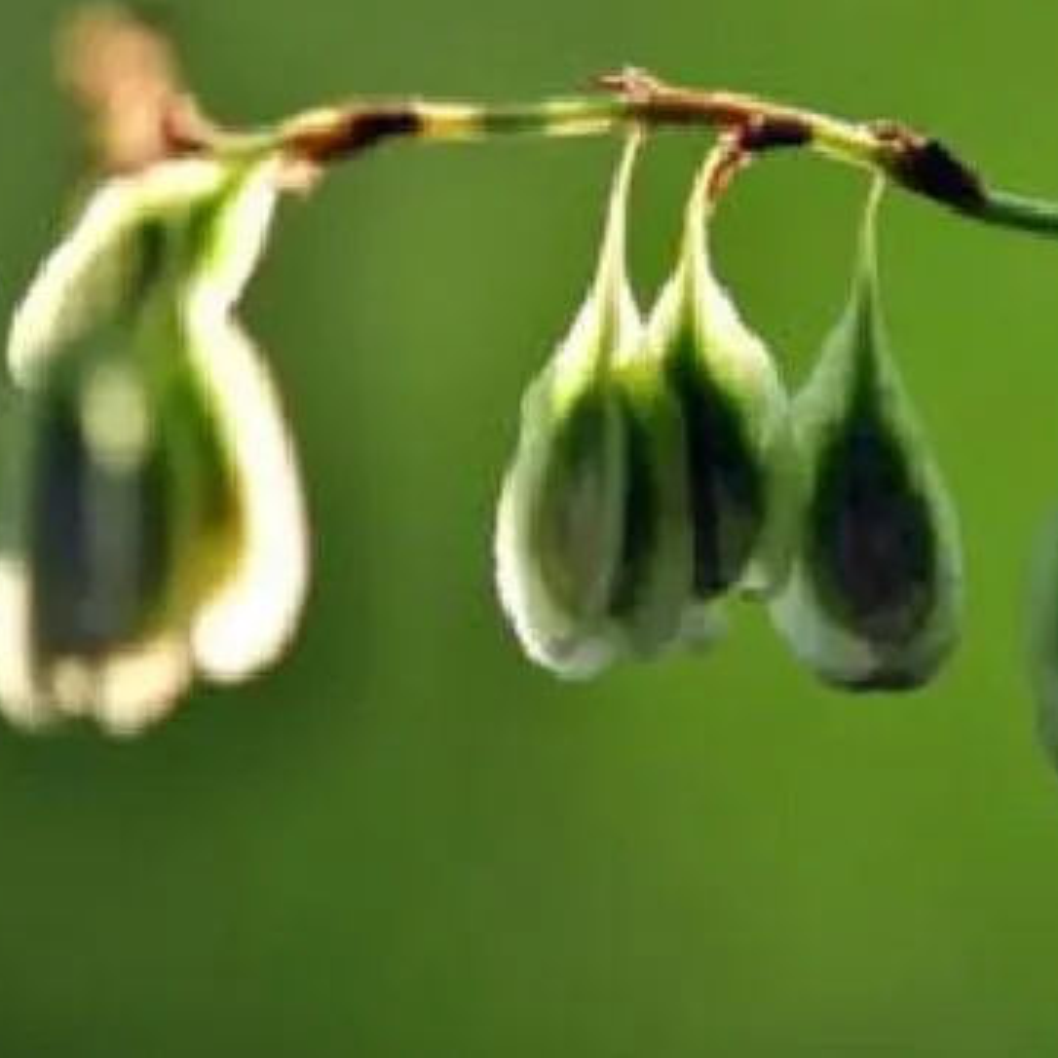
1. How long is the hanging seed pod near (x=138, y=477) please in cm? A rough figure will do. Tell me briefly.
Probably 1 cm.
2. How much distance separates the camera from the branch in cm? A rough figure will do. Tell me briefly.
Somewhere near 11 cm.
